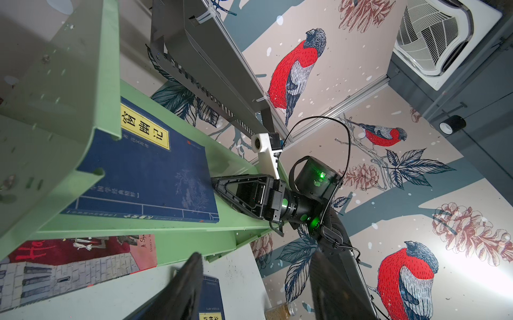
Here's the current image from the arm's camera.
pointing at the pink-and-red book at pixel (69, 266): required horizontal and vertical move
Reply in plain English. In the plane perpendicular to the gripper's axis, the tool must move to align with the pink-and-red book at pixel (69, 266) by 8.9 in to the left and 4.8 in down.
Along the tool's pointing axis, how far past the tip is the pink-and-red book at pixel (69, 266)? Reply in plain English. Looking down the gripper's axis, the fingertips are behind the pink-and-red book at pixel (69, 266) by 3.0 in.
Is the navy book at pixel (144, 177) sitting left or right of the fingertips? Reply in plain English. The lateral correction needed for the navy book at pixel (144, 177) is to the left.
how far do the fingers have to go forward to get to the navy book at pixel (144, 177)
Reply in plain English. Projected onto the approach axis, the distance from the fingertips to the navy book at pixel (144, 177) comes to 3.8 in.
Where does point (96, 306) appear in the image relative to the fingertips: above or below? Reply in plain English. In the image, point (96, 306) is below the fingertips.
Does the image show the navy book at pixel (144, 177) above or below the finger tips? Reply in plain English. In the image, the navy book at pixel (144, 177) is above the finger tips.
